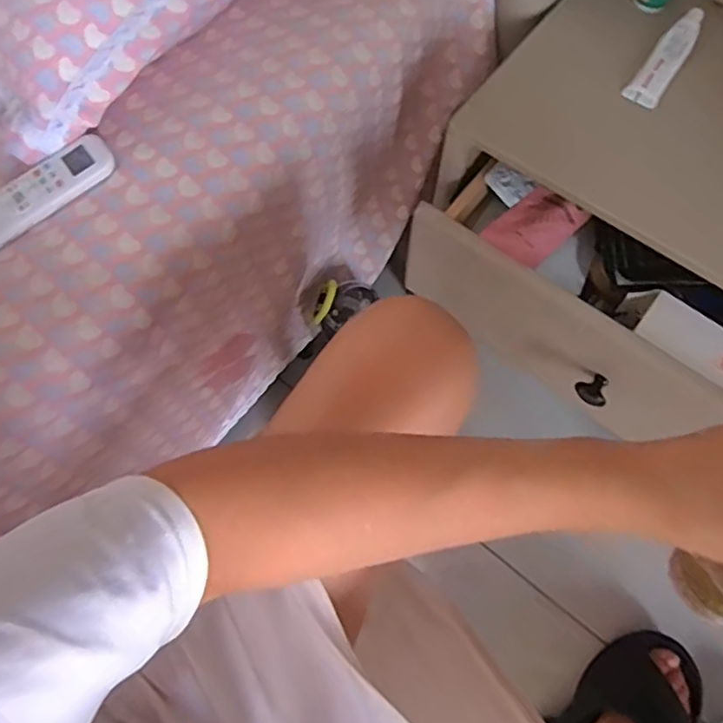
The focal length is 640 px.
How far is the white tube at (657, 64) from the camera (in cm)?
56.6
